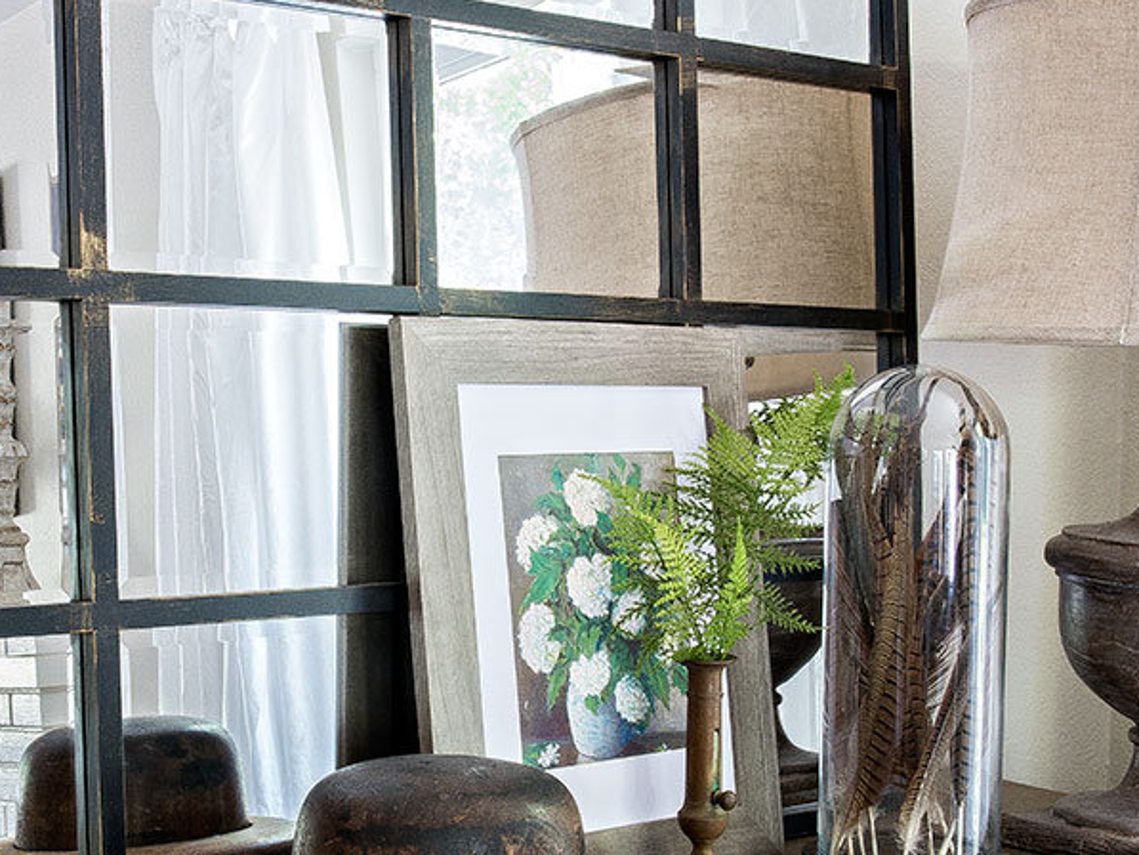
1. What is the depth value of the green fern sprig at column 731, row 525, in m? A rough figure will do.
1.73 m or so.
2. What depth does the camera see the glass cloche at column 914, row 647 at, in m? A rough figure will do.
1.67 m or so.
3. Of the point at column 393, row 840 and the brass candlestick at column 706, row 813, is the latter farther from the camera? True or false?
True
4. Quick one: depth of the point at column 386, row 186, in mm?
I'd estimate 1698 mm.
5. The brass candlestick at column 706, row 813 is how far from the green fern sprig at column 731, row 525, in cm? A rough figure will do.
They're about 24 cm apart.
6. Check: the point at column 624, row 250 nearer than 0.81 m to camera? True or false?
False
